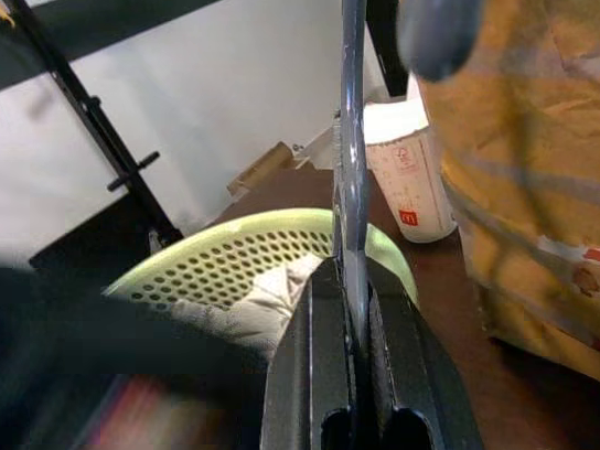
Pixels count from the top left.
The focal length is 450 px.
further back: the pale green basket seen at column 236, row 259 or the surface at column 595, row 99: pale green basket seen at column 236, row 259
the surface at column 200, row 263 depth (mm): 447
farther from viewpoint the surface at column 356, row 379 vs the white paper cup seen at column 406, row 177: white paper cup seen at column 406, row 177
